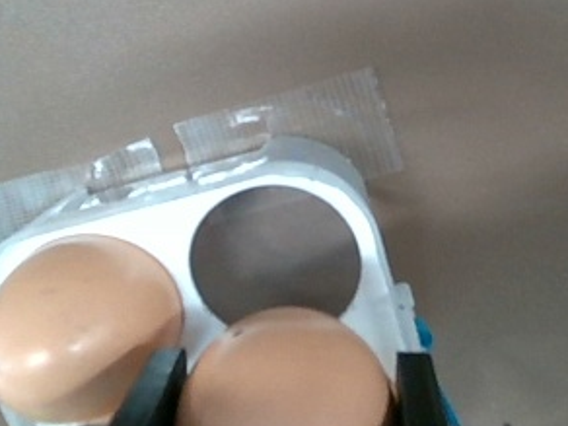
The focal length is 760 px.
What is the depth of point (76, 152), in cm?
21.0
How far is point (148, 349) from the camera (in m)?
0.171
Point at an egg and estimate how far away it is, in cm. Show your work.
Pixel: (76, 319)
Edges: (6, 404), (145, 251)
Size in pixels = sqrt((145 - 6)^2 + (404 - 251)^2) = 207 px
Physical size ≈ 4.3 cm
Distance = focal length * physical size / size in pixels = 760 * 4.3 / 207 = 15.8 cm
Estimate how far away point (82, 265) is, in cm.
16.9
